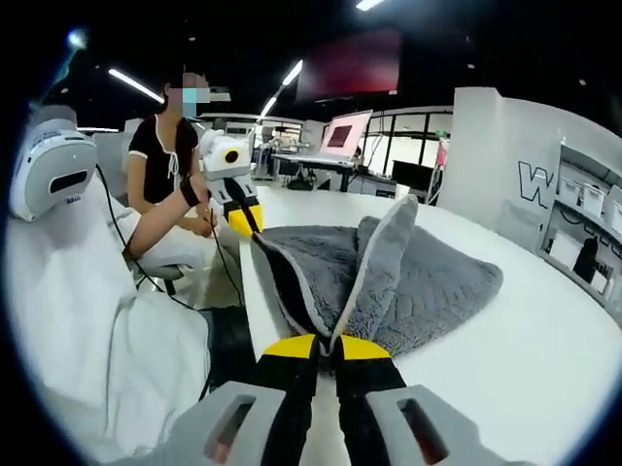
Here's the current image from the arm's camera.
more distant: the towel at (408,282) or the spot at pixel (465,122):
the spot at pixel (465,122)
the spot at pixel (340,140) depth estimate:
0.834 meters
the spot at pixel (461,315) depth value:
0.173 meters
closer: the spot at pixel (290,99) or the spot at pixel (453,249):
the spot at pixel (453,249)
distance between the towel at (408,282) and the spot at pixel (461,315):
0.073 meters
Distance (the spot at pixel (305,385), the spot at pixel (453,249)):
0.361 meters
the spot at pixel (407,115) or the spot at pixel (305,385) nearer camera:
the spot at pixel (305,385)
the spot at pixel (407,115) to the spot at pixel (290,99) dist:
2.984 meters
